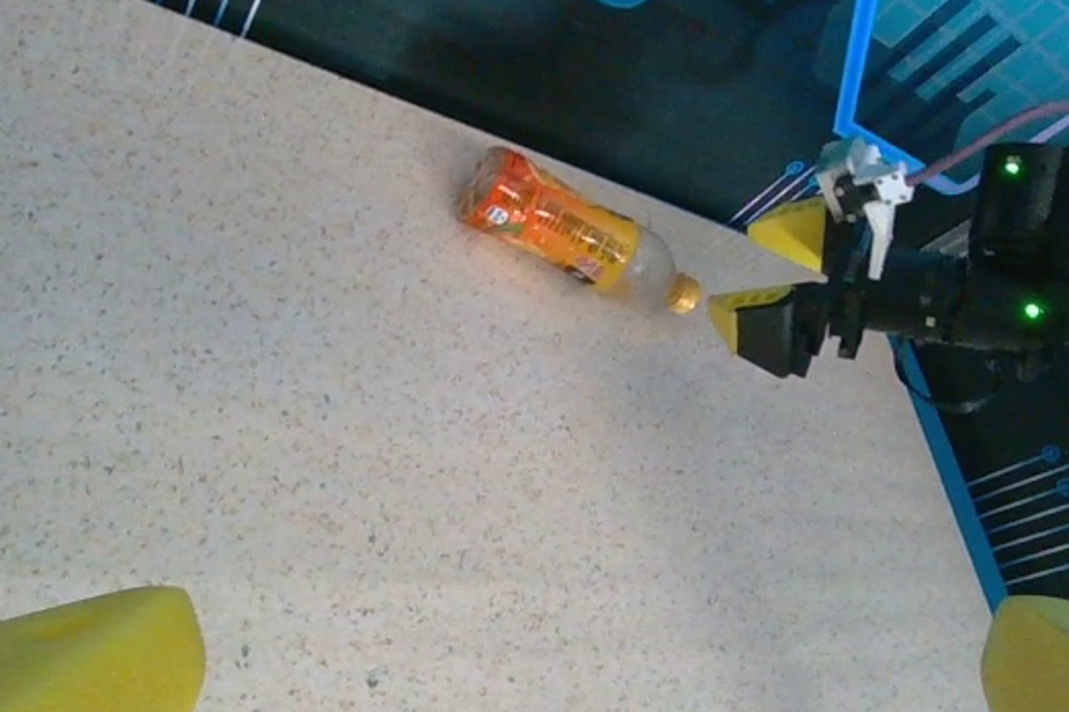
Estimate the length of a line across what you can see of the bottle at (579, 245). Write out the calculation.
Physical size ≈ 5.3 cm
Opposite edges: (567, 270), (600, 207)
Apparent size = √((600 - 567)² + (270 - 207)²) = 71 px
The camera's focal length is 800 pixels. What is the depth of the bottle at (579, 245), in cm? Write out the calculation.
Depth = focal length × physical size / apparent size = 800 × 5.3 / 71 = 59.7 cm
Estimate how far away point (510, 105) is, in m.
0.661
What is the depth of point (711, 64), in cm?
65.6
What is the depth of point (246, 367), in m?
0.434
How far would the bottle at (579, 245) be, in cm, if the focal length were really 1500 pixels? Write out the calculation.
Depth = focal length × physical size / apparent size = 1500 × 5.3 / 71 = 112.0 cm
